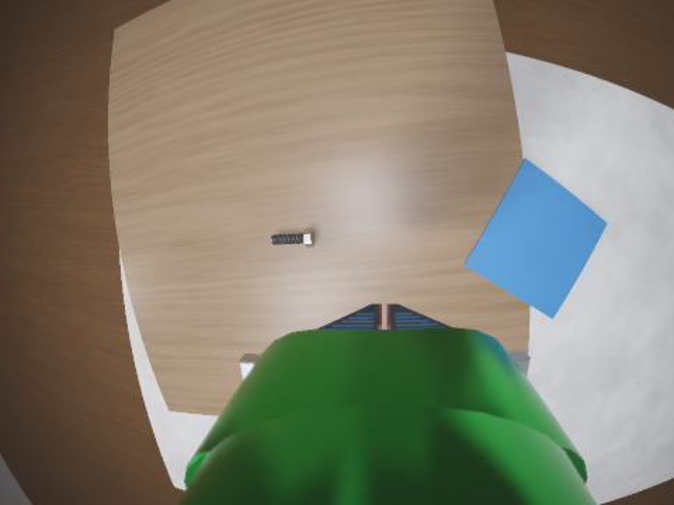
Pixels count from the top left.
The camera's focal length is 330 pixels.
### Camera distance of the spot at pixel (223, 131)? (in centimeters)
24.1 cm

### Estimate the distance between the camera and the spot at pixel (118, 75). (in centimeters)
24.7 cm

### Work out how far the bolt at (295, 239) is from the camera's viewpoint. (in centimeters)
23.8 cm

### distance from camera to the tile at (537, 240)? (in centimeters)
21.8 cm

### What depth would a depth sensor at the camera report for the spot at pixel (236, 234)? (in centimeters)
25.4 cm

